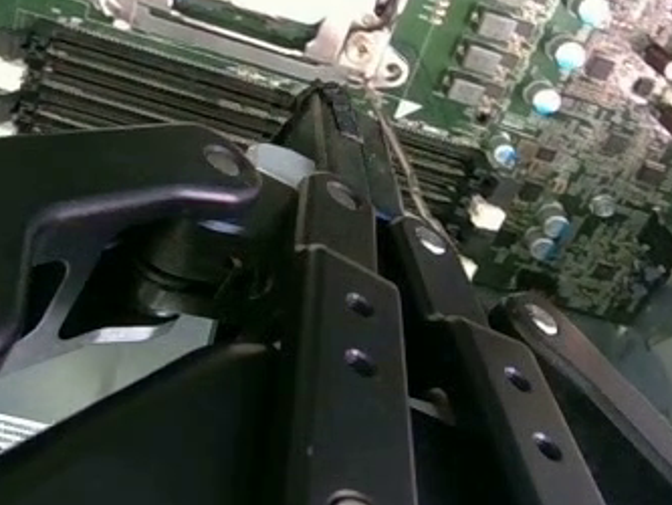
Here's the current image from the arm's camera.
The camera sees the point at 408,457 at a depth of 7.8 cm.
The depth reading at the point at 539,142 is 25.5 cm.
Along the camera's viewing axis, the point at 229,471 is 7.5 cm out.
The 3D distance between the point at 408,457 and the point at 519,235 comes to 20.4 cm.
